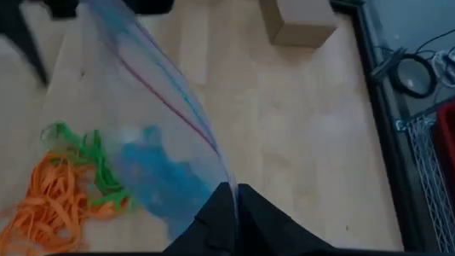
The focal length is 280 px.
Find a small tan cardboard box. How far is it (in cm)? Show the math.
Pixel: (300, 19)
Endpoints: (264, 20), (336, 20)
Apparent size = 336 − 264 = 72 px
True size ≈ 12.3 cm
Depth = focal length × true size / apparent size = 280 × 12.3 / 72 = 47.8 cm
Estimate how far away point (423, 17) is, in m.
2.08
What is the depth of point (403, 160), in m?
0.44
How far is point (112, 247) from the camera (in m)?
0.31
